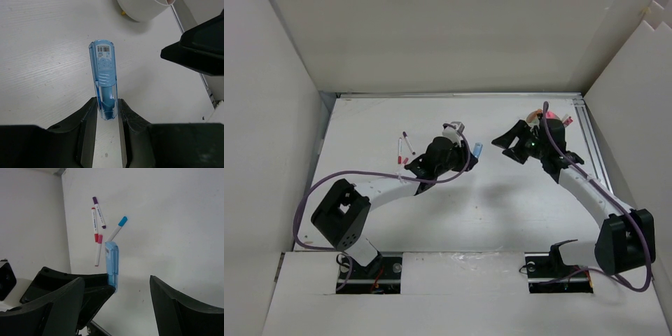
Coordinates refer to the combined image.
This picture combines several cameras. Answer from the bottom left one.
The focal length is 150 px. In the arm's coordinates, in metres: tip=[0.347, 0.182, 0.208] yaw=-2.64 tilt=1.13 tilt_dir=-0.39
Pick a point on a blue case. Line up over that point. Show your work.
Blue case: pixel (112, 263)
Going straight down, the gripper lands at: (203, 264)
Offset right in the image ≈ -0.056 m
Offset up in the image ≈ 0.009 m
Image right, in the arm's axes = (cos(yaw), sin(yaw)) = (cos(-2.64), sin(-2.64)) = (-0.877, -0.481)
Image up, in the arm's axes = (-sin(yaw), cos(yaw)) = (0.481, -0.877)
Move = offset right × image right + offset up × image up = -0.056 × (-0.877, -0.481) + 0.009 × (0.481, -0.877) = (0.053, 0.019) m
Goal = tip + move = (0.347, 0.182) + (0.053, 0.019) = (0.400, 0.201) m
Length of the move = √(0.053² + 0.019²) = 0.056 m
Already lined up (within 0.02 m)? 0.056 ≥ 0.02, so no
